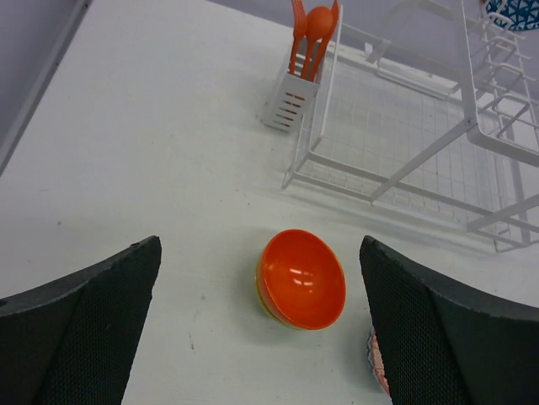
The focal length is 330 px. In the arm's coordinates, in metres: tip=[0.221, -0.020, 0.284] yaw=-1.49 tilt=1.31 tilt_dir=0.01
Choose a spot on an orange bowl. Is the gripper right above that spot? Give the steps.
Orange bowl: pixel (300, 276)
Where the gripper would land: (205, 326)
Gap right in the image ≈ 0.105 m
Gap up in the image ≈ 0.057 m
Image right, in the arm's axes = (cos(yaw), sin(yaw)) = (cos(-1.49), sin(-1.49)) = (0.081, -0.997)
Image up, in the arm's axes = (-sin(yaw), cos(yaw)) = (0.997, 0.081)
Move = gap right * image right + gap up * image up = 0.105 * (0.081, -0.997) + 0.057 * (0.997, 0.081) = (0.065, -0.100) m
Target = tip + move = (0.221, -0.020) + (0.065, -0.100) = (0.286, -0.120) m
Length of the move = sqrt(0.065^2 + (-0.100)^2) = 0.119 m
Lined up (within 0.02 m)? 0.119 >= 0.02, so no
